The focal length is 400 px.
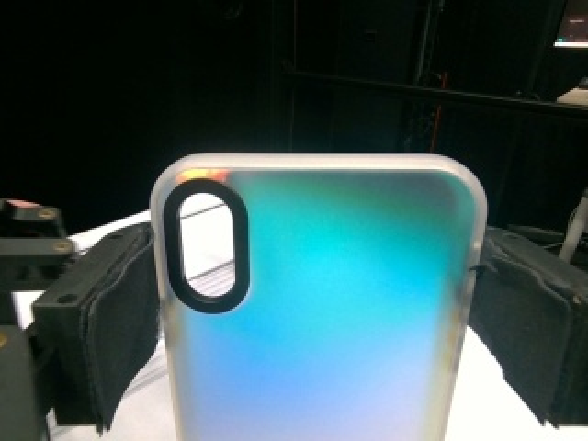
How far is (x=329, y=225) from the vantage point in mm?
85

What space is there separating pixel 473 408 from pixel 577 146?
5.075ft

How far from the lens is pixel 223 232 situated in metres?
0.501

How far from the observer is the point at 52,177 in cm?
91.0

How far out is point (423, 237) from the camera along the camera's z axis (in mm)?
86

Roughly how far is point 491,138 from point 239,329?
1855 mm

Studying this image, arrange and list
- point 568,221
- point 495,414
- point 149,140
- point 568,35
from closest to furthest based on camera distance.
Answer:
point 495,414, point 149,140, point 568,35, point 568,221

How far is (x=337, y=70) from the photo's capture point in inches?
59.01

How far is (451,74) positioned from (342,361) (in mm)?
2014

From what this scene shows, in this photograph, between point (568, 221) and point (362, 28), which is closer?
point (362, 28)

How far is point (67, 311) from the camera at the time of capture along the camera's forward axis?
2.31 inches

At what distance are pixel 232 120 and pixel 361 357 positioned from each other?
1.319 metres

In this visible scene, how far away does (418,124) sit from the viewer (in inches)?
74.92

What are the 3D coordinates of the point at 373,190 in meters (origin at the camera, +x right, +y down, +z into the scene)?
(0.016, -0.006, 0.083)

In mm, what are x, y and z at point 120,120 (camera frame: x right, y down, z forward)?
(-450, -259, 1004)

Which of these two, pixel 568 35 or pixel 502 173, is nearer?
pixel 568 35

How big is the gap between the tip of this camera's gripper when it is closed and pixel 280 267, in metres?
0.026

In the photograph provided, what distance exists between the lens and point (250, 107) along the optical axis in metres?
1.397

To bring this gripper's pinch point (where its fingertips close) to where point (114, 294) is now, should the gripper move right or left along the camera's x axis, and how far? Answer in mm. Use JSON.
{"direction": "left", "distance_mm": 34}

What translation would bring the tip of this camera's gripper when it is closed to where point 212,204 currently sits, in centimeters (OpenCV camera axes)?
(-12.1, -3.1, 45.8)

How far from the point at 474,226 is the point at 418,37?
6.510 feet

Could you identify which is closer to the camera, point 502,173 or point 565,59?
point 565,59

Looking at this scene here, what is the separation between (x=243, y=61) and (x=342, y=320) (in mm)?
1334

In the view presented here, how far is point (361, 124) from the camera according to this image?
1.700 metres

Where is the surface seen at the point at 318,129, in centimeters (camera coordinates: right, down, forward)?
(9.9, -37.5, 165.3)

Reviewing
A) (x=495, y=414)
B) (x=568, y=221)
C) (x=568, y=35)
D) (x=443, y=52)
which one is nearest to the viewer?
(x=495, y=414)

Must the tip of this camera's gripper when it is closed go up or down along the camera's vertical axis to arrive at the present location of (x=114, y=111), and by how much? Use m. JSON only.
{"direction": "up", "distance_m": 0.287}
